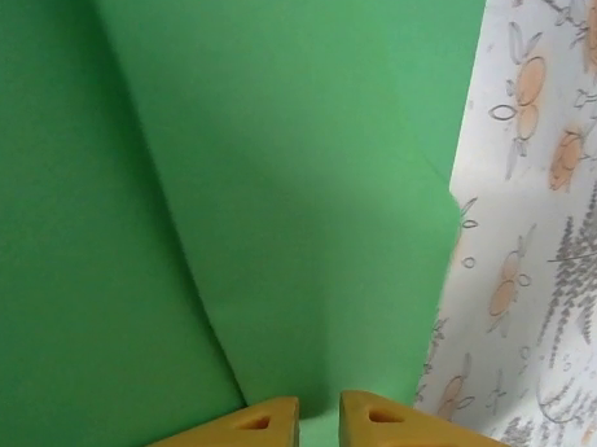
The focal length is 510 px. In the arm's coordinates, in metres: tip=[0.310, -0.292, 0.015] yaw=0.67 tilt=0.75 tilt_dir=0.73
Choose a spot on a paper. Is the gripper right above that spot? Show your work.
Paper: pixel (159, 178)
Spot straight below the gripper: (307, 410)
Error right in the picture ≈ -0.022 m
Error up in the picture ≈ 0.051 m
Picture right, in the arm's axes = (cos(yaw), sin(yaw)) = (cos(0.67), sin(0.67)) = (0.784, 0.621)
Picture up, in the arm's axes = (-sin(yaw), cos(yaw)) = (-0.621, 0.784)
Move = error right × picture right + error up × picture up = -0.022 × (0.784, 0.621) + 0.051 × (-0.621, 0.784) = (-0.049, 0.026) m
Goal = tip + move = (0.310, -0.292) + (-0.049, 0.026) = (0.261, -0.266) m
Length of the move = √((-0.049)² + 0.026²) = 0.055 m
Lined up (within 0.02 m)? 0.055 ≥ 0.02, so no
